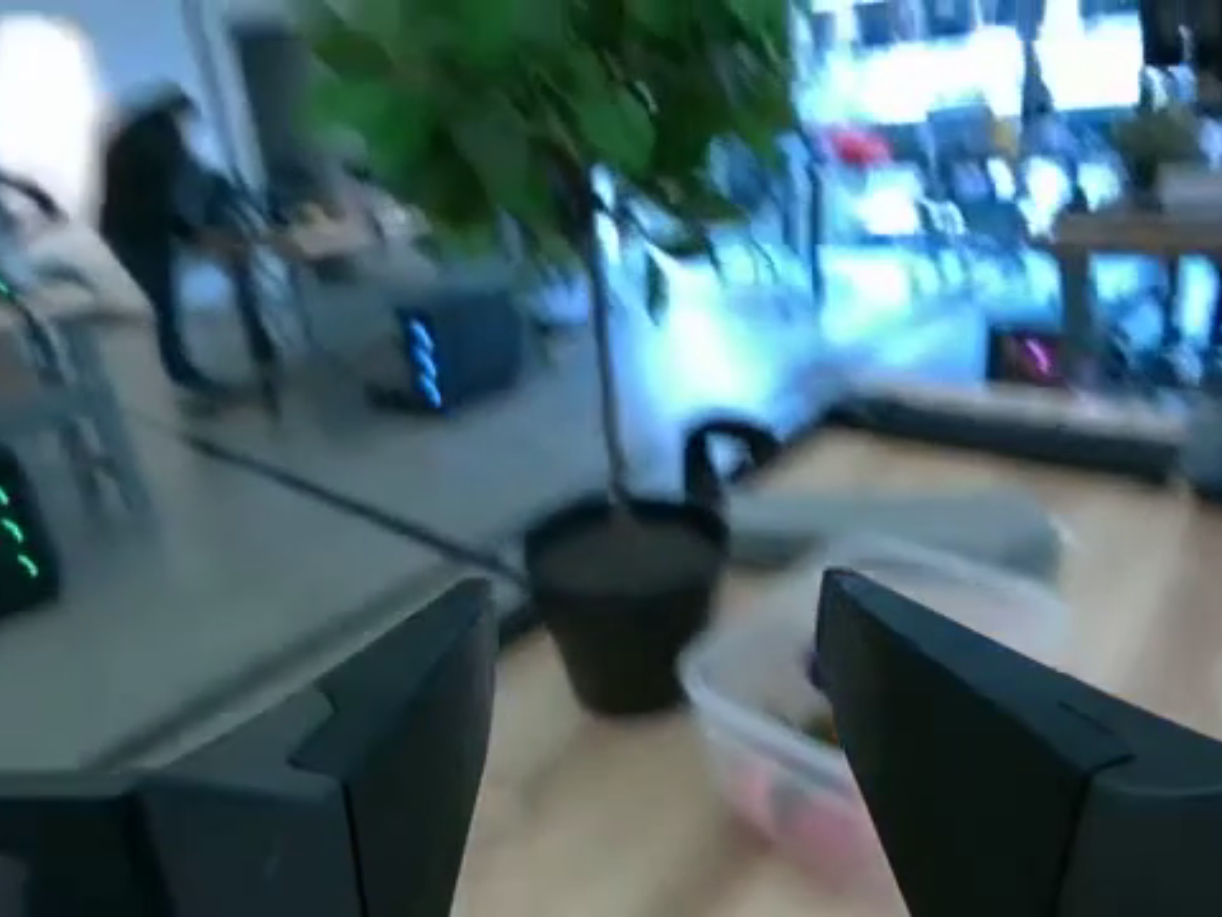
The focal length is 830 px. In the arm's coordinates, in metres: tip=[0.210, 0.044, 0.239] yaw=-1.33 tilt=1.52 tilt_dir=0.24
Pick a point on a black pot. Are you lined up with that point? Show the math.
Black pot: at (627, 561)
Going straight down, the gripper lands: below the image
Error right in the image ≈ 0.011 m
Error up in the image ≈ 0.329 m
Image right, in the arm's axes = (cos(yaw), sin(yaw)) = (cos(-1.33), sin(-1.33)) = (0.238, -0.971)
Image up, in the arm's axes = (-sin(yaw), cos(yaw)) = (0.971, 0.238)
Move = error right · image right + error up · image up = 0.011 · (0.238, -0.971) + 0.329 · (0.971, 0.238) = (0.322, 0.068) m
Target = tip + move = (0.210, 0.044) + (0.322, 0.068) = (0.532, 0.112) m
Distance to move = √(0.322² + 0.068²) = 0.329 m
Lined up (within 0.02 m)? 0.329 ≥ 0.02, so no
